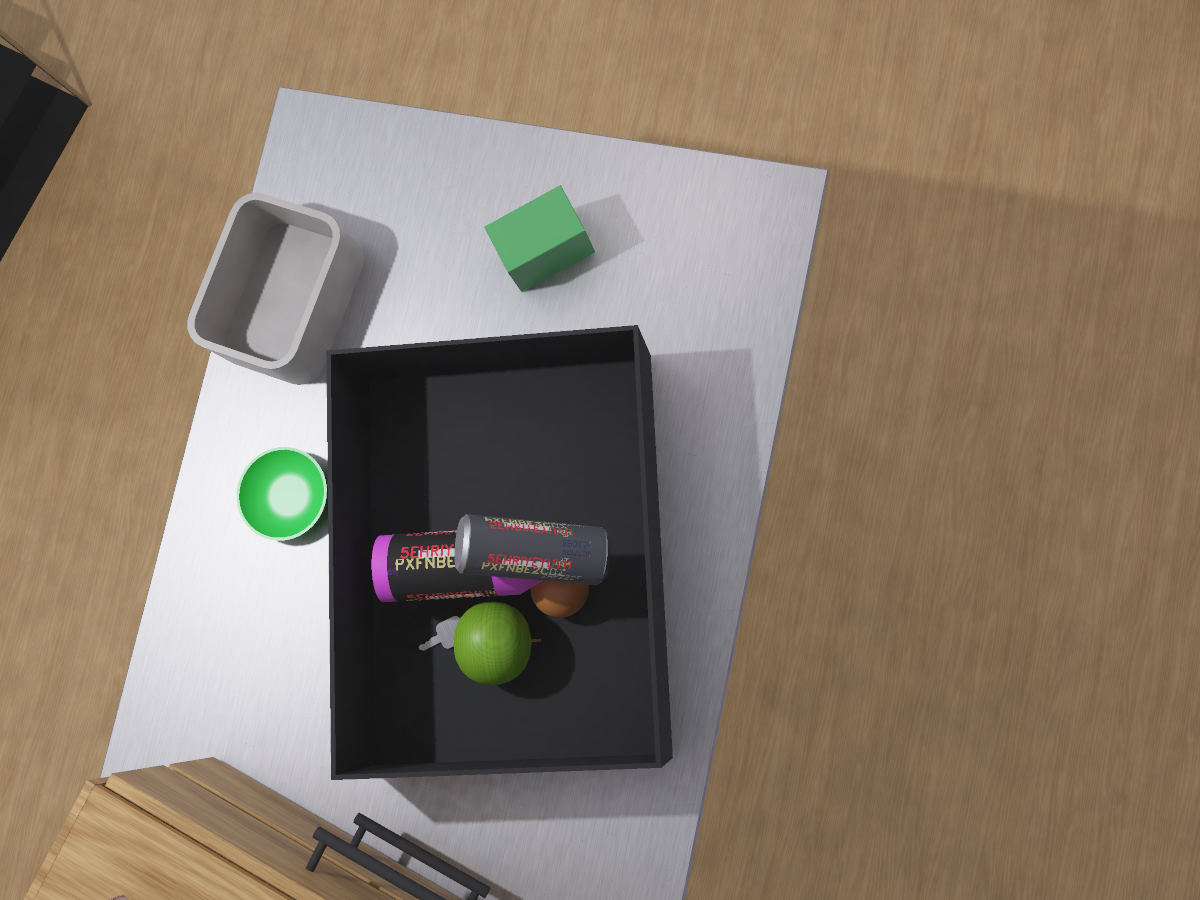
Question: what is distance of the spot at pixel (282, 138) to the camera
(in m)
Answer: 1.42 m

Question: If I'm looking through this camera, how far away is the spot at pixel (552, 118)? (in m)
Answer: 2.32 m

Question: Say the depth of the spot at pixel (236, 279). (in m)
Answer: 1.37 m

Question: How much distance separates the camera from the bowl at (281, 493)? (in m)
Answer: 1.35 m

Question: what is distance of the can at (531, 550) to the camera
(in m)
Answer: 1.15 m

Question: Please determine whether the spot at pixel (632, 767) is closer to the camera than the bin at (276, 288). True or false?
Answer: true

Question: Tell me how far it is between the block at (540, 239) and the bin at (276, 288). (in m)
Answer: 0.31 m

